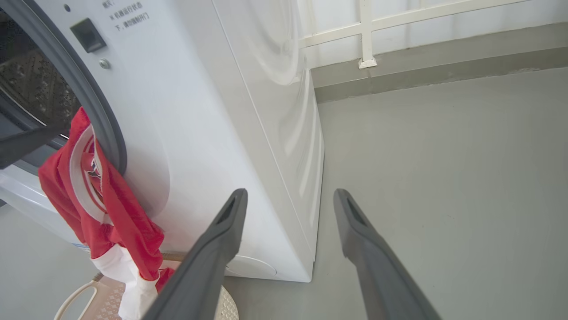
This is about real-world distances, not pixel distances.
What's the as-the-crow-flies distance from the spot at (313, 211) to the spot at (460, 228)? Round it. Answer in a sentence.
The Euclidean distance from the spot at (313, 211) to the spot at (460, 228) measures 27cm.

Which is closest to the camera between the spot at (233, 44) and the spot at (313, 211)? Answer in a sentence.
The nearer to the camera, of the spot at (233, 44) and the spot at (313, 211), is the spot at (233, 44).

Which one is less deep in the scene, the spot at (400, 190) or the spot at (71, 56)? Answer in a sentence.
For the spot at (400, 190) versus the spot at (71, 56), closer to the camera is the spot at (71, 56).

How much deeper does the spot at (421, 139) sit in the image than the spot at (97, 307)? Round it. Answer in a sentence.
Relative to the spot at (97, 307), the spot at (421, 139) is further back by 20cm.

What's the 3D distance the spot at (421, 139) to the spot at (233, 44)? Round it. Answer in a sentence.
The estimated distance from the spot at (233, 44) to the spot at (421, 139) is 58cm.

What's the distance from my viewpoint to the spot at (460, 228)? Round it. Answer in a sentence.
The distance from the camera to the spot at (460, 228) is 39cm.

